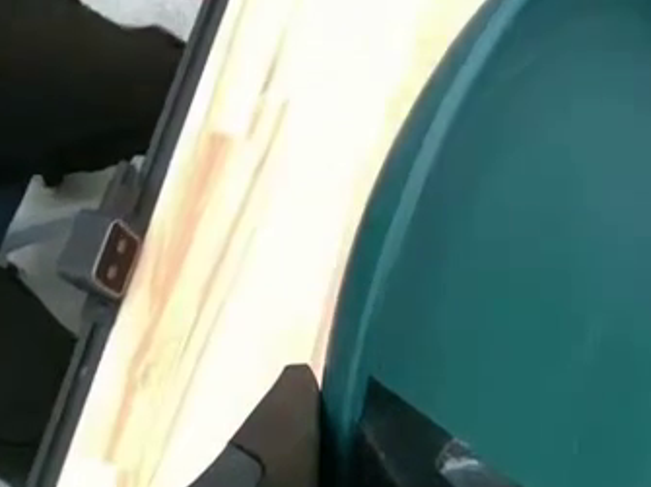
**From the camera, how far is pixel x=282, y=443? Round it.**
approximately 7 cm

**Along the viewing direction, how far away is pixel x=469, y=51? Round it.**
approximately 10 cm

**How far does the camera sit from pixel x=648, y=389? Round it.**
approximately 17 cm

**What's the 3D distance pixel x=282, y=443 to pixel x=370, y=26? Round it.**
approximately 44 cm

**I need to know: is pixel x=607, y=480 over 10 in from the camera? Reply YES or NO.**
NO

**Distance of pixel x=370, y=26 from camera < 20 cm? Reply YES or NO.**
NO

